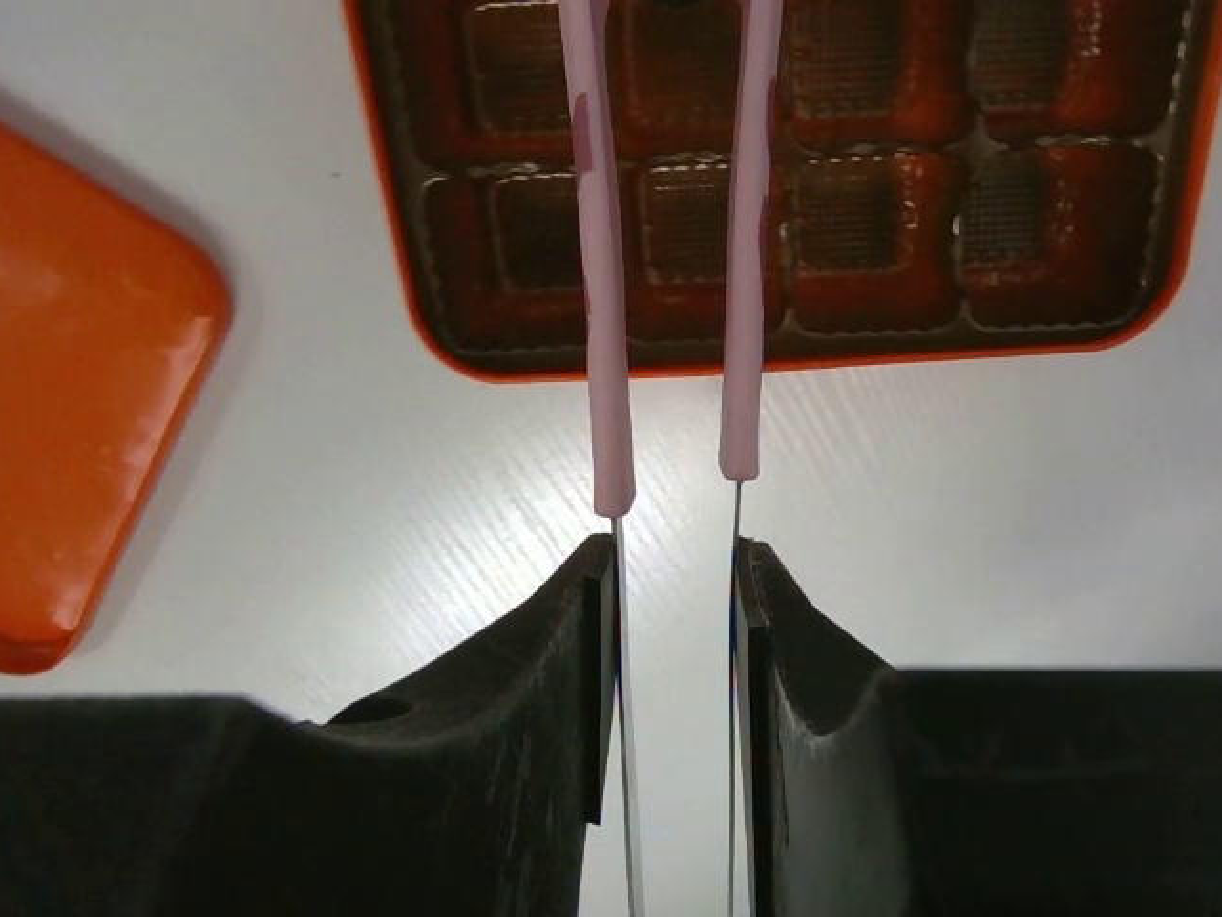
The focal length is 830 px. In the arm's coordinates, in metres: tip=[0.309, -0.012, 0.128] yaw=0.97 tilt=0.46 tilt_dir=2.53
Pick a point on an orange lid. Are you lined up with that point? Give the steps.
Orange lid: at (54, 297)
Where the gripper would land: (696, 360)
Offset right in the picture ≈ -0.194 m
Offset up in the picture ≈ 0.022 m
Picture right, in the arm's axes = (cos(yaw), sin(yaw)) = (cos(0.97), sin(0.97)) = (0.565, 0.825)
Picture up, in the arm's axes = (-sin(yaw), cos(yaw)) = (-0.825, 0.565)
Move = offset right × picture right + offset up × picture up = -0.194 × (0.565, 0.825) + 0.022 × (-0.825, 0.565) = (-0.128, -0.148) m
Target = tip + move = (0.309, -0.012) + (-0.128, -0.148) = (0.181, -0.160) m
Distance to move = √((-0.128)² + (-0.148)²) = 0.196 m
Lined up (within 0.02 m)? 0.196 ≥ 0.02, so no
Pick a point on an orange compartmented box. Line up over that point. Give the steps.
Orange compartmented box: at (988, 151)
Where the gripper would land: (696, 360)
Offset right in the picture ≈ 0.070 m
Offset up in the picture ≈ 0.065 m
Picture right, in the arm's axes = (cos(yaw), sin(yaw)) = (cos(0.97), sin(0.97)) = (0.565, 0.825)
Picture up, in the arm's axes = (-sin(yaw), cos(yaw)) = (-0.825, 0.565)
Move = offset right × picture right + offset up × picture up = 0.070 × (0.565, 0.825) + 0.065 × (-0.825, 0.565) = (-0.014, 0.094) m
Target = tip + move = (0.309, -0.012) + (-0.014, 0.094) = (0.295, 0.082) m
Distance to move = √((-0.014)² + 0.094²) = 0.095 m
Lined up already (within 0.02 m)? 0.095 ≥ 0.02, so no
